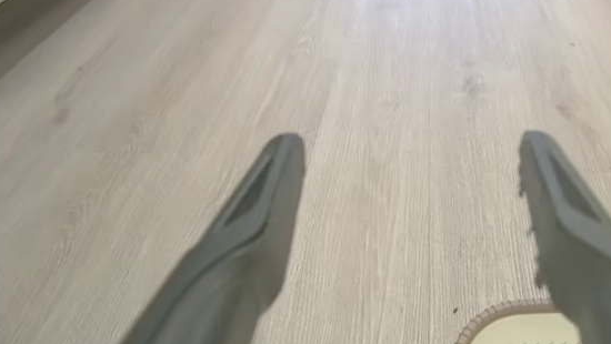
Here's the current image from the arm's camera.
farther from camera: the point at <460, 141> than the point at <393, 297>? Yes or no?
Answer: yes
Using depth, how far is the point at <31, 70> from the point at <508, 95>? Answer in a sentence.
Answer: The distance is about 92.0 cm.
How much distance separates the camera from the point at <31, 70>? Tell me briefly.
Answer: Close to 116.0 cm.
